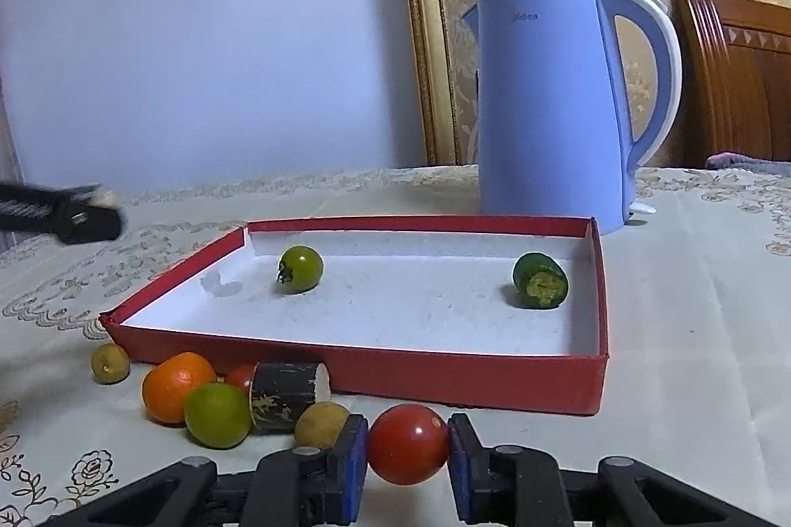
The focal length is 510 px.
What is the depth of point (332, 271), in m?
0.412
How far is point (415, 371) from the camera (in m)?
0.241
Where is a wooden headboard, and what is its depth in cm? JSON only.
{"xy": [781, 83], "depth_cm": 89.2}
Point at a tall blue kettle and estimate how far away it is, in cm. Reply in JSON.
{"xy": [559, 150], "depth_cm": 40.7}
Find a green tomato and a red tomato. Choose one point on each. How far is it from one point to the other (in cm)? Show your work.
Green tomato: at (300, 266), depth ≈ 37.3 cm
Red tomato: at (409, 436), depth ≈ 13.0 cm
Difference across the image ≈ 10.3 cm
Depth difference = 37.3 − 13.0 = 24.3 cm
Total distance = √(difference across the image² + depth difference²) = √(10.3² + 24.3²) = 26.4 cm
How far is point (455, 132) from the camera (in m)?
1.060
